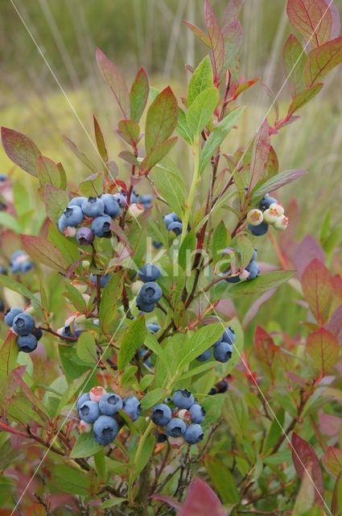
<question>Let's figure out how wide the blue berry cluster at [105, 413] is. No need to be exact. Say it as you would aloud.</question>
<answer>Three centimetres.</answer>
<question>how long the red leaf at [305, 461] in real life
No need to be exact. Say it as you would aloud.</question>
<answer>Four centimetres.</answer>
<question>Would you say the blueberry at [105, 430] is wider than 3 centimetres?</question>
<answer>No.</answer>
